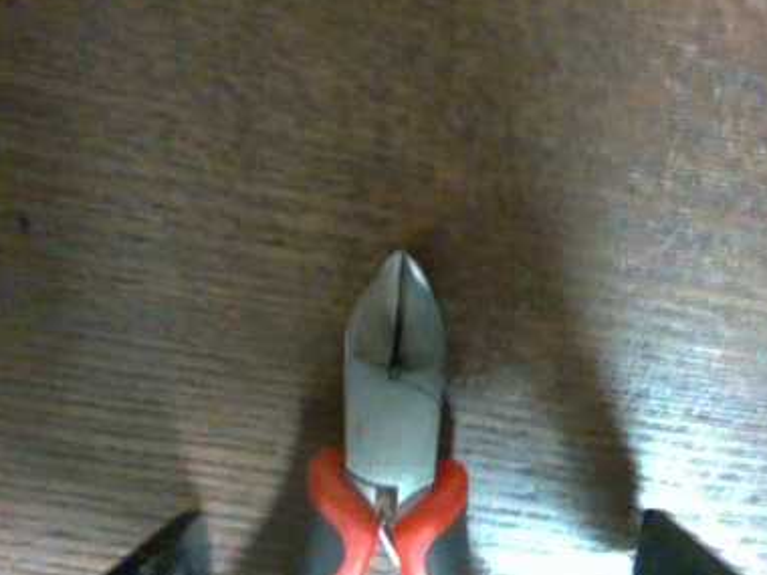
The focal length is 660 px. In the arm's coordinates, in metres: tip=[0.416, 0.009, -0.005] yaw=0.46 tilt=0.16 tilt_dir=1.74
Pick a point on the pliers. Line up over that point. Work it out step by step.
Pliers: at (386, 491)
Where the gripper would land: (426, 544)
Error right in the picture ≈ -0.006 m
Error up in the picture ≈ 0.012 m
Picture right, in the arm's axes = (cos(yaw), sin(yaw)) = (cos(0.46), sin(0.46)) = (0.896, 0.444)
Picture up, in the arm's axes = (-sin(yaw), cos(yaw)) = (-0.444, 0.896)
Move = error right × picture right + error up × picture up = -0.006 × (0.896, 0.444) + 0.012 × (-0.444, 0.896) = (-0.011, 0.008) m
New position = tip + move = (0.416, 0.009) + (-0.011, 0.008) = (0.405, 0.017) m
Length of the move = √((-0.011)² + 0.008²) = 0.014 m
Already lined up (within 0.02 m)? 0.014 < 0.02, so yes
